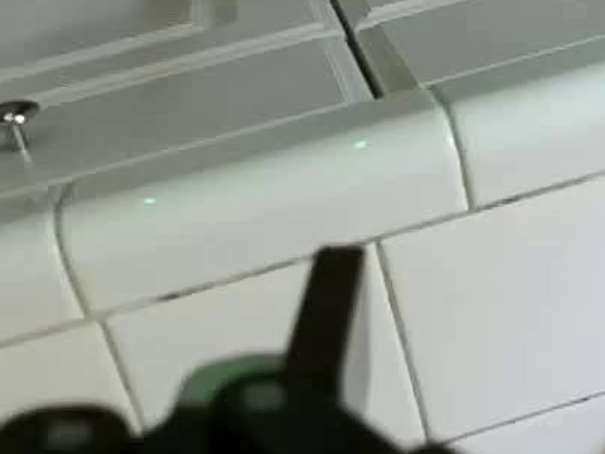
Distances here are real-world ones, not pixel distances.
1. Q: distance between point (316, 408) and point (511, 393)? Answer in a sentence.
Going straight from point (316, 408) to point (511, 393) covers 382mm.
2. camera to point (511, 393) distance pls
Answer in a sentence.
The camera's distance to point (511, 393) comes out to 483mm.
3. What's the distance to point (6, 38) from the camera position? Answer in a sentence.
Point (6, 38) sits 722mm from the camera.
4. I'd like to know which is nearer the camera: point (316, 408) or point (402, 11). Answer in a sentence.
Of point (316, 408) and point (402, 11), the lower depth value goes to point (316, 408).
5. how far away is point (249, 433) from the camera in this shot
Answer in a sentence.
As far as I can tell, point (249, 433) is 113mm from the camera.
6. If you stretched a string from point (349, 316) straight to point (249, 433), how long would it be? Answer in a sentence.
The 3D distance between point (349, 316) and point (249, 433) comes to 29mm.
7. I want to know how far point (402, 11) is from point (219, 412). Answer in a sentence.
The distance from point (402, 11) to point (219, 412) is 474mm.
